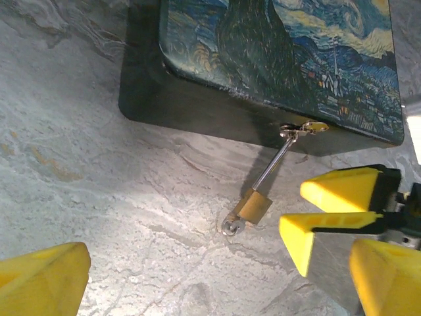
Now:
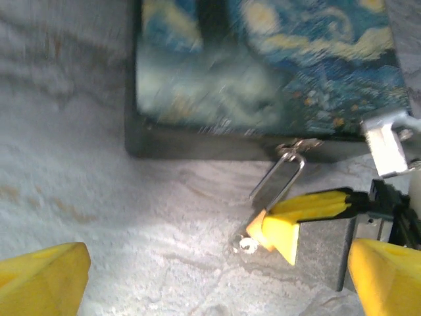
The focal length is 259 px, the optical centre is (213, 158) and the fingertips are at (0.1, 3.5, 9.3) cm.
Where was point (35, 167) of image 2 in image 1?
[11, 108]
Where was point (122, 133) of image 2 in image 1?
[117, 88]
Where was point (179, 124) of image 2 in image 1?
[200, 77]
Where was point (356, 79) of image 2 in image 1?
[362, 74]
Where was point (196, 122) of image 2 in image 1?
[216, 79]
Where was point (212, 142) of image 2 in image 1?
[218, 111]
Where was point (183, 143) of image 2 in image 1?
[189, 107]
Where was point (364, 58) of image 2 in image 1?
[370, 55]
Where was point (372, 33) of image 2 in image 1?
[378, 33]
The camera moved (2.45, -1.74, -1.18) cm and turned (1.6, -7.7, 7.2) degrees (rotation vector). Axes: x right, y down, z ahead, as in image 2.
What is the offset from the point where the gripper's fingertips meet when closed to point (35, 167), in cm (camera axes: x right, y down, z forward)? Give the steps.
Same point in image 1: (11, 108)
Lens distortion: small
Corrected for the turn = (11, 108) rotated by (-1.6, 7.7, -7.2) degrees = (59, 141)
Parallax in y = 141 - 167 = -26 px
Pixels from centre = 141 - 158 = -17 px
Depth = (focal length · move down - pixels from centre · move ahead) / parallax = (259 · (-1.74) - (-17) · (-1.18)) / (-26) = (-450.66 - 20.06) / (-26) = -470.72 / (-26) = 18.1 cm
Right of the camera ≈ -12.7 cm
Down from the camera ≈ 0.6 cm
From the fingertips = (right, down, depth) - fingertips = (-12.7, 0.6, 18.1) - (0.1, 3.5, 9.3) = (-12.8, -2.9, 8.8) cm
Is that point where the fingertips would close? no
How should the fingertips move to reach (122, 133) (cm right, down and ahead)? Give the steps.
Same point in image 1: (117, 88)
Lens distortion: small
Corrected for the turn = (117, 88) rotated by (-1.6, 7.7, -7.2) degrees = (148, 108)
Parallax in x = 148 - 122 = 26 px
Pixels from centre = 148 - 213 = -65 px
Depth = (focal length · move right - pixels from centre · move ahead) / parallax = (259 · 2.45 - (-65) · (-1.18)) / 26 = (634.55 - 76.7) / 26 = 557.85 / 26 = 21.5 cm
Right of the camera = (x - centre x) · depth / focal length = (122 - 213) · 21.5 / 259 = -7.6 cm
Down from the camera = (y - centre y) · depth / focal length = (133 - 158) · 21.5 / 259 = -2.1 cm
From the fingertips = (right, down, depth) - fingertips = (-7.6, -2.1, 21.5) - (0.1, 3.5, 9.3) = (-7.7, -5.6, 12.2) cm
Is that point where the fingertips would close? no
